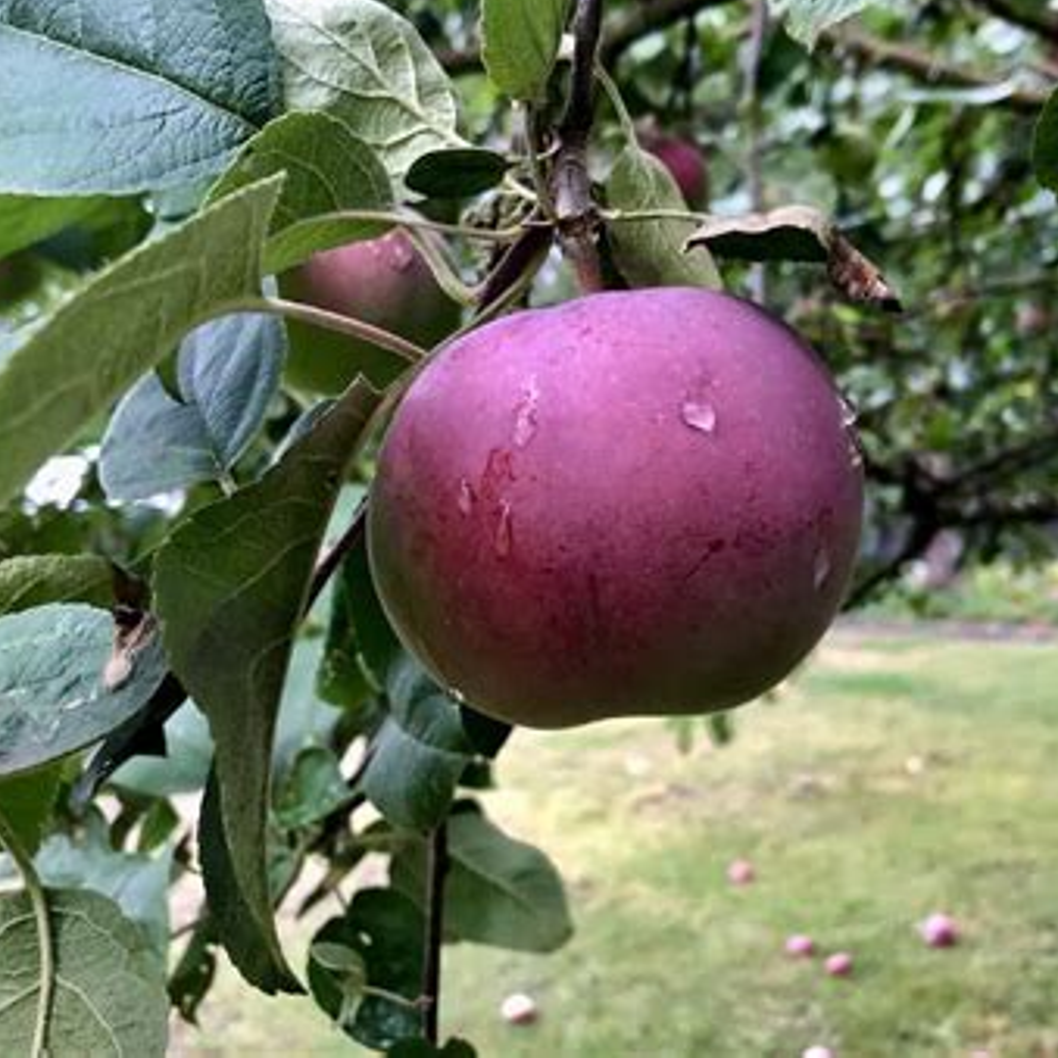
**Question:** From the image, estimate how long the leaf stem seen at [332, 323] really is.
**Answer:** I make the leaf stem seen at [332, 323] about 3.2 cm.

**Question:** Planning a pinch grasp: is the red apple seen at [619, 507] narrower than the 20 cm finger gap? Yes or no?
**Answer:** Yes

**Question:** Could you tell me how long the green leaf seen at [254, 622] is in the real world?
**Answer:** My estimate is 9.1 cm.

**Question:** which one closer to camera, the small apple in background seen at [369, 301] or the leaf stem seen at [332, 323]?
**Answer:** The closer one is the leaf stem.

